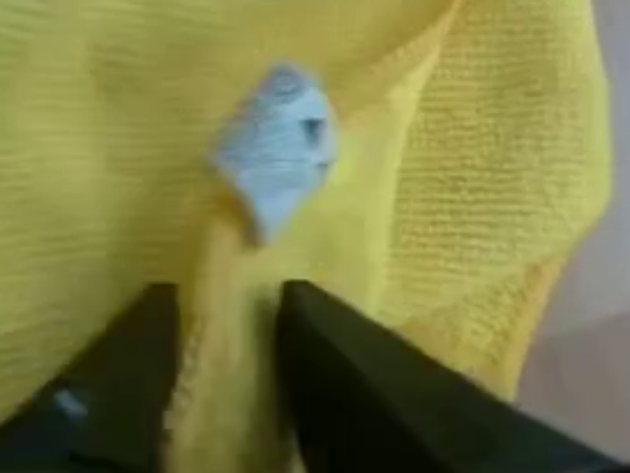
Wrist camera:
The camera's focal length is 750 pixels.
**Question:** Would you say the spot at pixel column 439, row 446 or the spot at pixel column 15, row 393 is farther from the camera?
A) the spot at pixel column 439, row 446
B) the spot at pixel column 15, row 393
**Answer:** B)

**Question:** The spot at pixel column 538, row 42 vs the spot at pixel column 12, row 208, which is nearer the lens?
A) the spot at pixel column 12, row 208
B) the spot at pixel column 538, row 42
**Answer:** A)

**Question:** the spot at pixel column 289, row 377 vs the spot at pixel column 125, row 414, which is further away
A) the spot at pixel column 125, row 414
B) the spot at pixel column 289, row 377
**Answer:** B)

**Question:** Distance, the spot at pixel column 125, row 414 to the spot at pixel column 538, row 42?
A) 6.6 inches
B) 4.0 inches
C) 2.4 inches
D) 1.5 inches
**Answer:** B)

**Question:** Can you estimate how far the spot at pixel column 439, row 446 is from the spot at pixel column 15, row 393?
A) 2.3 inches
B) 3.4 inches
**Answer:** A)

